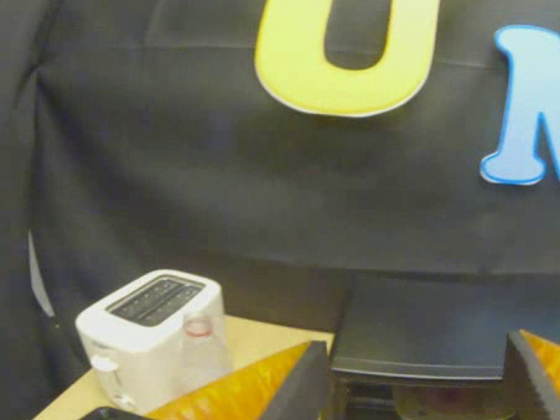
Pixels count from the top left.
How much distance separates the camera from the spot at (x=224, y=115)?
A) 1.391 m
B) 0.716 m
B
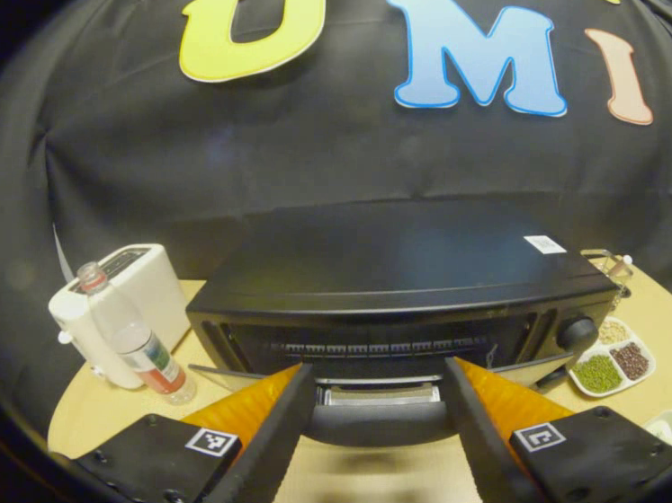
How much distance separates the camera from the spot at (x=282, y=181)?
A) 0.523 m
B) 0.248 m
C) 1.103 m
A
